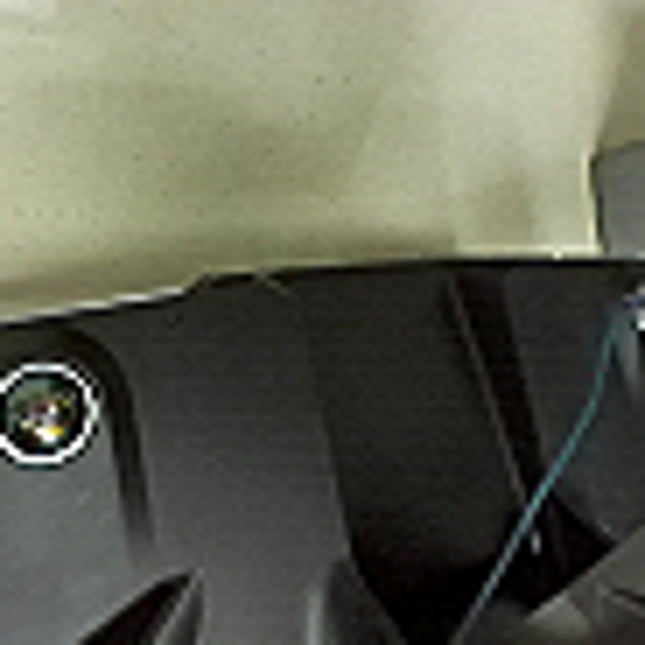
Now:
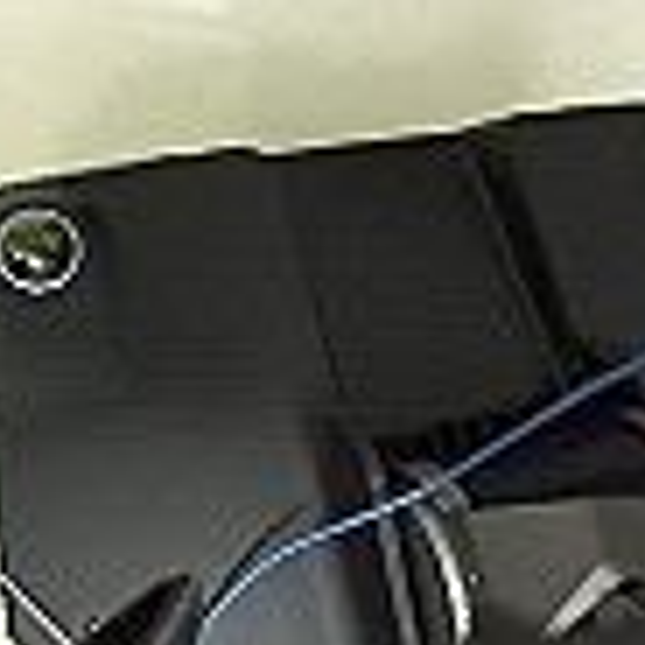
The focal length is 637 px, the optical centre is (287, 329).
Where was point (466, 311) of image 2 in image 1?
[443, 447]
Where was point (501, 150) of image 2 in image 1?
[463, 277]
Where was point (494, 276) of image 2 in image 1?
[461, 404]
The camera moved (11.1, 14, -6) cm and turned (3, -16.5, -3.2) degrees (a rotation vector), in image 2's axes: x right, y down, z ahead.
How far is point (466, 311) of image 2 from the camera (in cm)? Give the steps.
Match in image 1: (443, 447)
Lens distortion: small
Corrected for the turn = (443, 447) rotated by (-3, 16.5, 3.2) degrees = (653, 514)
Shift in y = 514 − 311 = 203 px
Pixels from centre = 514 − 329 = 185 px
Depth = (focal length × move down − pixels from centre × move ahead) / shift = (637 × 14 − 185 × (-6)) / 203 = (8918 − (-1110)) / 203 = 10028 / 203 = 49.4 cm
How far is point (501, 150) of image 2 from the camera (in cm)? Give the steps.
Match in image 1: (463, 277)
Lens distortion: small
Corrected for the turn = (463, 277) rotated by (-3, 16.5, 3.2) degrees = (685, 323)
Shift in x = 685 − 501 = 184 px
Pixels from centre = 685 − 287 = 398 px
Depth = (focal length × move right − pixels from centre × move ahead) / shift = (637 × 11.1 − 398 × (-6)) / 184 = (7070.7 − (-2388)) / 184 = 9458.7 / 184 = 51.4 cm
